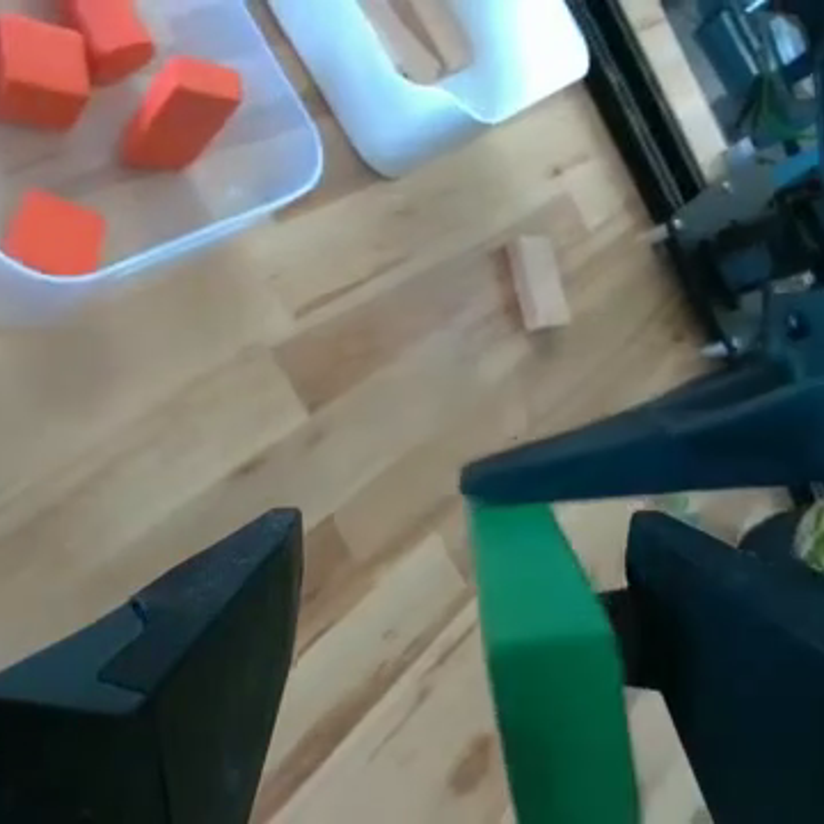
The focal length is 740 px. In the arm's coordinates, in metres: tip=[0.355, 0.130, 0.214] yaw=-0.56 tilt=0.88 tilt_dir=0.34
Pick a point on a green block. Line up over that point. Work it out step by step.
Green block: at (552, 653)
Spot straight below the gripper: (481, 547)
Error right in the image ≈ -0.008 m (as if seen from straight overhead; perspective puts the point's pixel right of the landing spot)
Error up in the image ≈ -0.016 m
Image right, in the arm's axes = (cos(yaw), sin(yaw)) = (cos(-0.56), sin(-0.56)) = (0.847, -0.531)
Image up, in the arm's axes = (-sin(yaw), cos(yaw)) = (0.531, 0.847)
Move = error right × image right + error up × image up = -0.008 × (0.847, -0.531) + (-0.016) × (0.531, 0.847) = (-0.015, -0.009) m
New position = tip + move = (0.355, 0.130) + (-0.015, -0.009) = (0.340, 0.121) m
Length of the move = √((-0.015)² + (-0.009)²) = 0.017 m
Lined up to begin with (within 0.02 m)? 0.017 < 0.02, so yes
